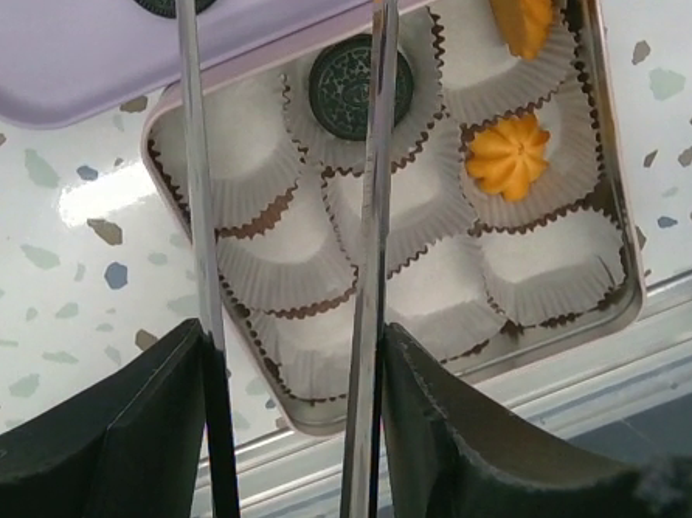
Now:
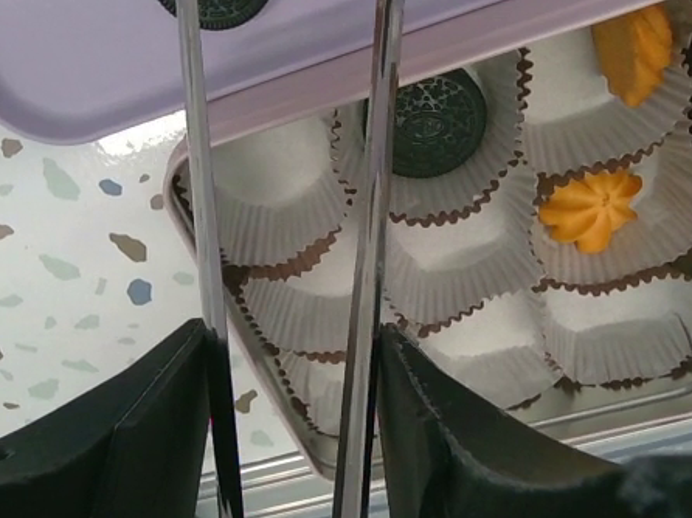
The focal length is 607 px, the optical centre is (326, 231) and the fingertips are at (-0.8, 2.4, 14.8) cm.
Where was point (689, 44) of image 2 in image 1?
[566, 5]
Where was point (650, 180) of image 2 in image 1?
[557, 134]
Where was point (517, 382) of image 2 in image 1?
[467, 332]
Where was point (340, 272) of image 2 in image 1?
[301, 230]
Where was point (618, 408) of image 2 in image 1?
[556, 340]
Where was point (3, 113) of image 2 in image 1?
out of view
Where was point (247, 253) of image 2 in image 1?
[216, 216]
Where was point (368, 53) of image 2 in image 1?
[310, 30]
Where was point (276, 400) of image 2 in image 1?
[251, 357]
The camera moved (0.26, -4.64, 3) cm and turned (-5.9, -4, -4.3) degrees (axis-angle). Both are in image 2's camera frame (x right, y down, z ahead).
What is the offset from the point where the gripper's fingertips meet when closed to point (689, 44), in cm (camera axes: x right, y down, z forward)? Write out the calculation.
Match in image 1: (566, 5)
Lens distortion: small
With the camera's turn undone = (566, 5) rotated by (5.9, 4, 4.3) degrees = (649, -56)
Parallax in y = -56 - 44 = -100 px
Pixels from centre = -56 - 231 = -287 px
Depth = (focal length * move down - pixels from centre * move ahead) / parallax = (607 * (-4.64) - (-287) * 3) / (-100) = (-2816.48 - (-861)) / (-100) = -1955.48 / (-100) = 19.6 cm
Right of the camera: about 11.9 cm
Down from the camera: about -6.1 cm
From the fingertips = (right, down, depth) - fingertips = (11.9, -6.1, 19.6) - (-0.8, 2.4, 14.8) = (12.7, -8.5, 4.8) cm
Between the fingers? no
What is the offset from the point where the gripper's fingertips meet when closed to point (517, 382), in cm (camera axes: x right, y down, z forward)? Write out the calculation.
Match in image 1: (467, 332)
Lens distortion: small
With the camera's turn undone = (467, 332) rotated by (5.9, 4, 4.3) degrees = (505, 282)
Parallax in y = 282 - 382 = -100 px
Pixels from centre = 282 - 231 = 51 px
Depth = (focal length * move down - pixels from centre * move ahead) / parallax = (607 * (-4.64) - 51 * 3) / (-100) = (-2816.48 - 153) / (-100) = -2969.48 / (-100) = 29.7 cm
Right of the camera = (x - centre x) * depth / focal length = (517 - 326) * 29.7 / 607 = 9.3 cm
Down from the camera = (y - centre y) * depth / focal length = (382 - 231) * 29.7 / 607 = 7.4 cm
From the fingertips = (right, down, depth) - fingertips = (9.3, 7.4, 29.7) - (-0.8, 2.4, 14.8) = (10.1, 5.0, 14.9) cm
Between the fingers? no
